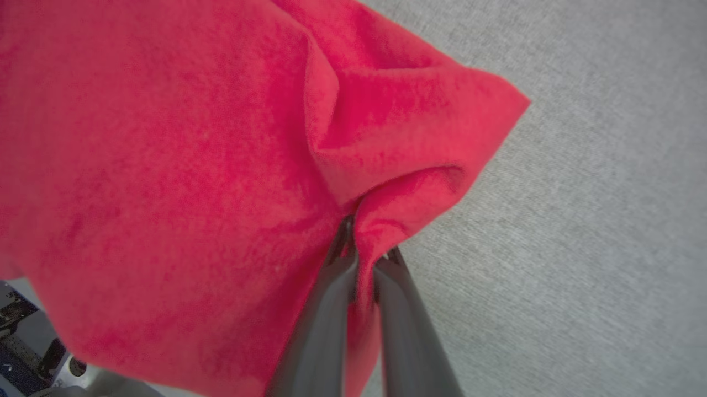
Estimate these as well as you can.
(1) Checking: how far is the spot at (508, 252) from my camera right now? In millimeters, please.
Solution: 121 millimeters
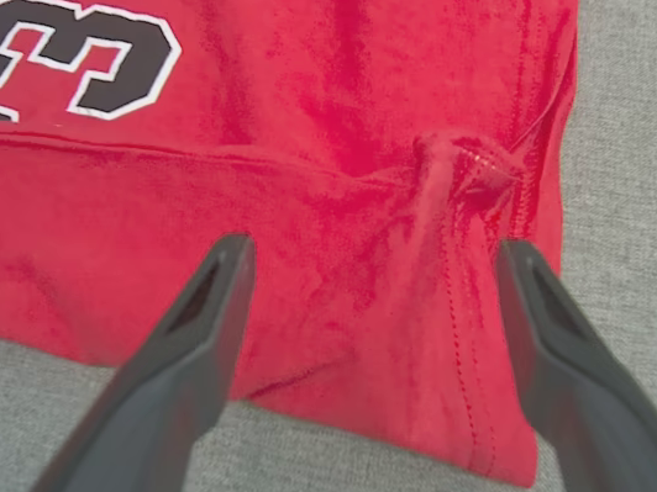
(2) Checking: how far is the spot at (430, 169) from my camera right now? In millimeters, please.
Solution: 158 millimeters
